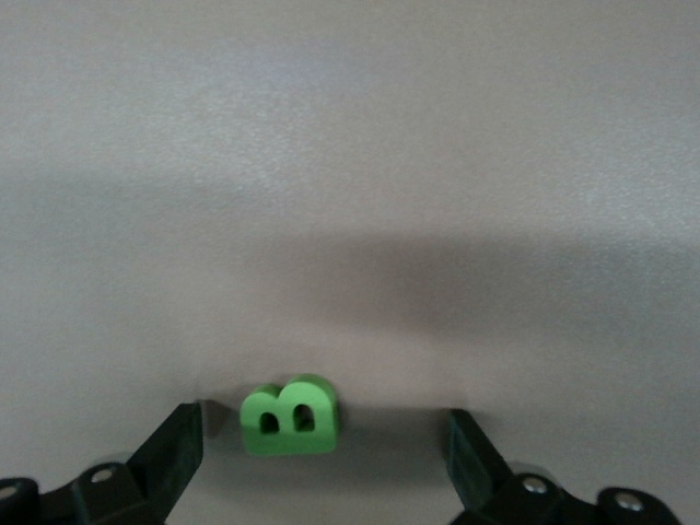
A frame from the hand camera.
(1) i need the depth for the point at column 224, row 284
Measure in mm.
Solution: 141 millimeters
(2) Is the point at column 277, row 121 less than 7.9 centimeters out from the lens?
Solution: nope
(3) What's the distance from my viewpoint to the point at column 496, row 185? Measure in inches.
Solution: 5.1 inches
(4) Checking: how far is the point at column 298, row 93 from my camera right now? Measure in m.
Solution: 0.131 meters
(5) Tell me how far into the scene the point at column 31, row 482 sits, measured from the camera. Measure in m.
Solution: 0.104 meters
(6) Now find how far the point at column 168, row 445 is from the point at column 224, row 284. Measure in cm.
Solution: 5.1 centimeters
